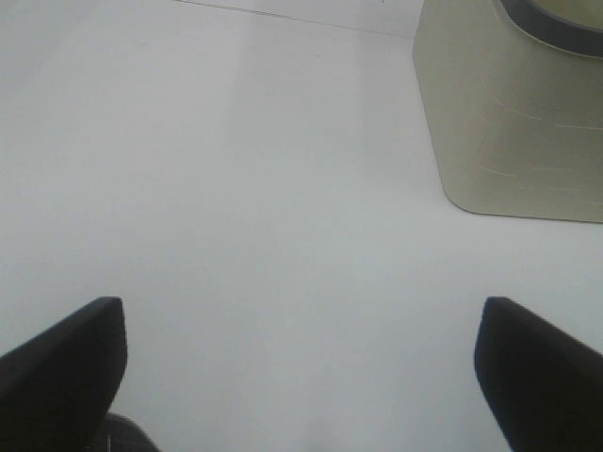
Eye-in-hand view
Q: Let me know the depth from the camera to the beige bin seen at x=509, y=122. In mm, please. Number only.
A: 381
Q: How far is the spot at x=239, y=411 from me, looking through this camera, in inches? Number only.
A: 13.0
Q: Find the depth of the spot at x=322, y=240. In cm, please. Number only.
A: 43.0
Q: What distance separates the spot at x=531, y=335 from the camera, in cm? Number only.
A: 9.7
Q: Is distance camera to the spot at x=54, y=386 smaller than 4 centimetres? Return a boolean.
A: false
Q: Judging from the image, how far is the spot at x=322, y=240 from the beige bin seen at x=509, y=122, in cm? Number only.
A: 18.3
